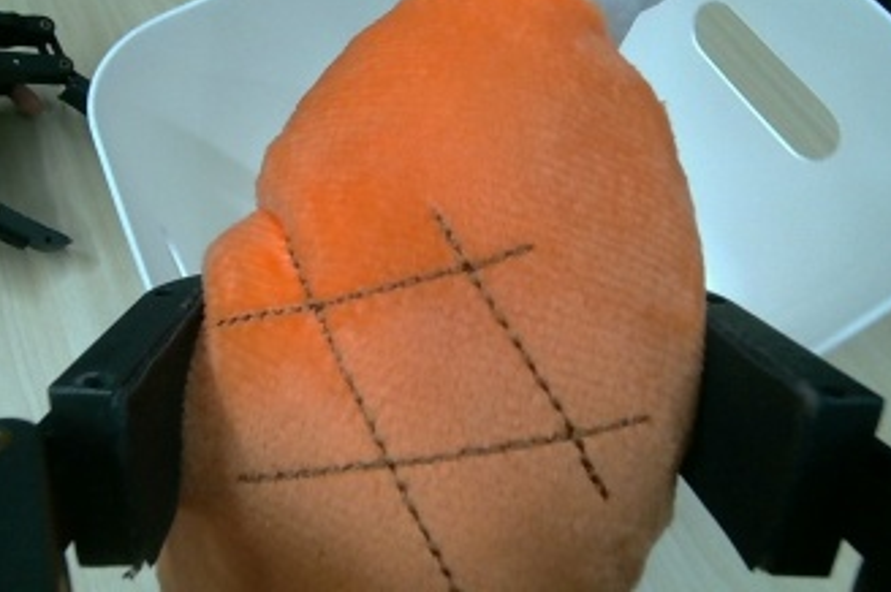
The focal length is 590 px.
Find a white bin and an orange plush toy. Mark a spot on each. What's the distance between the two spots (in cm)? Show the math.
White bin: pixel (797, 232), depth ≈ 25.4 cm
Orange plush toy: pixel (460, 335), depth ≈ 6.3 cm
Offset across the image ≈ 17.8 cm
Depth offset = 25.4 - 6.3 = 19.1 cm
Distance = sqrt(offset across the image^2 + depth offset^2) = sqrt(17.8^2 + 19.1^2) = 26.1 cm
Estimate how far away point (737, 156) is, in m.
0.270
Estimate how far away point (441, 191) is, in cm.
6.5
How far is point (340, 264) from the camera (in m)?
0.066
